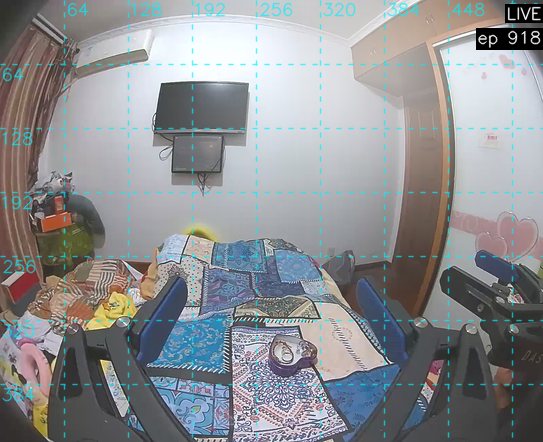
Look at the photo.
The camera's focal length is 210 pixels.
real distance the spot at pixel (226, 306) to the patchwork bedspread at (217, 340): 20.3 cm
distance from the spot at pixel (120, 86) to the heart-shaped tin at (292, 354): 216.1 cm
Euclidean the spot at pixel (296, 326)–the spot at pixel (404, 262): 198.1 cm
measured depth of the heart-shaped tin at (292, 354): 35.8 cm
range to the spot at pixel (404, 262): 189.2 cm
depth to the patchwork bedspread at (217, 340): 41.0 cm
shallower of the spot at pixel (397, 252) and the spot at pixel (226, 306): The spot at pixel (226, 306)
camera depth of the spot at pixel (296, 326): 47.6 cm
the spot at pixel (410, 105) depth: 168.6 cm
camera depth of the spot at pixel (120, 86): 118.3 cm
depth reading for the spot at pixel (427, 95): 141.1 cm
